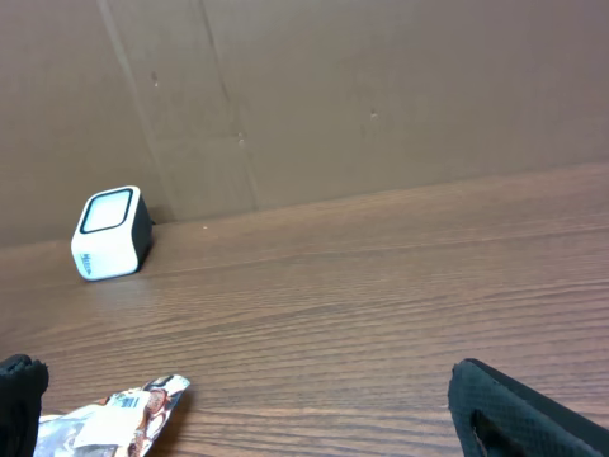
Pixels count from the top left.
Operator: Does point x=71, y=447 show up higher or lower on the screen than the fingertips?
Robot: Point x=71, y=447 is lower in the image.
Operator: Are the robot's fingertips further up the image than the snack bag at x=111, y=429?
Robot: Yes.
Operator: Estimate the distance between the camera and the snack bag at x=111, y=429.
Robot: The range from the camera to the snack bag at x=111, y=429 is 287 millimeters.
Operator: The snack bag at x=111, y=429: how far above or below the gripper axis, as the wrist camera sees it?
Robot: To line the gripper up with the snack bag at x=111, y=429 in its own frame, it must move 177 millimeters down.
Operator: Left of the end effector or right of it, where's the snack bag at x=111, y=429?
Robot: Relative to the gripper, the snack bag at x=111, y=429 is on the left.
